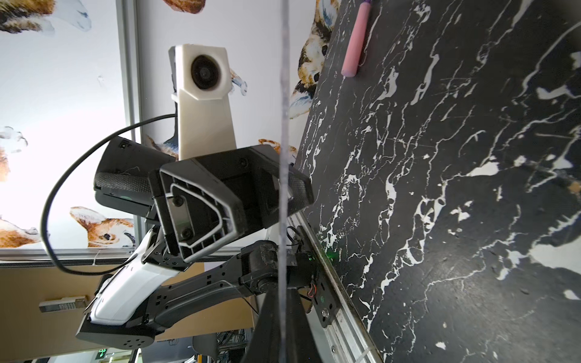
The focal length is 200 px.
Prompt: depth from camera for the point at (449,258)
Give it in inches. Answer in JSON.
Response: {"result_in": 8.0}

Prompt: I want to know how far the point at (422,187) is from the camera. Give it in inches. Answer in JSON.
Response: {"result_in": 9.2}

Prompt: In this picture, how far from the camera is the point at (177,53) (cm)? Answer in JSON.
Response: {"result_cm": 15.3}

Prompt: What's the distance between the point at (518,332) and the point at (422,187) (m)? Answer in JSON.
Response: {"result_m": 0.131}

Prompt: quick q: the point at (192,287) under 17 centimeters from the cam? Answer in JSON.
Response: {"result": false}

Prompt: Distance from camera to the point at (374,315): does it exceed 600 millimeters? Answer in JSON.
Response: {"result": false}

